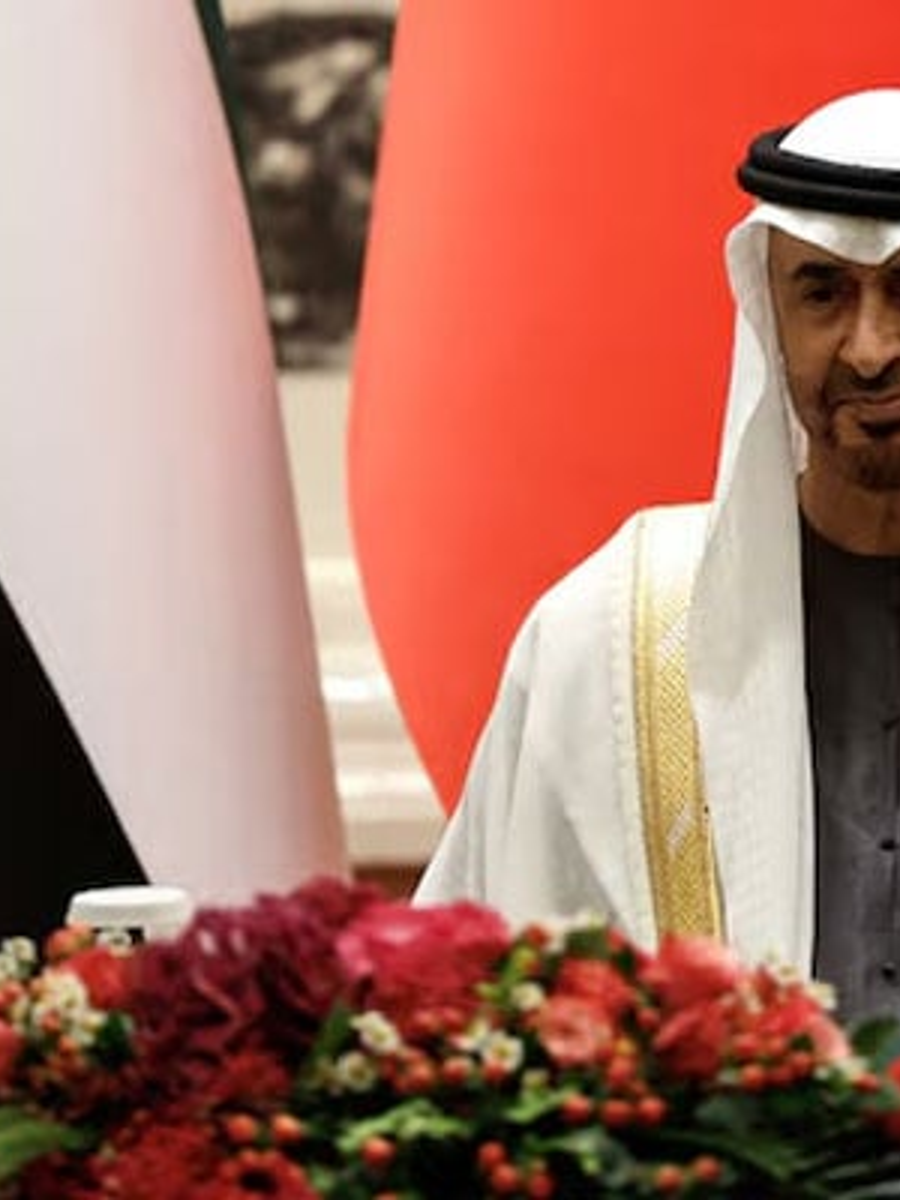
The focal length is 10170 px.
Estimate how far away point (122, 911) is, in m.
5.418
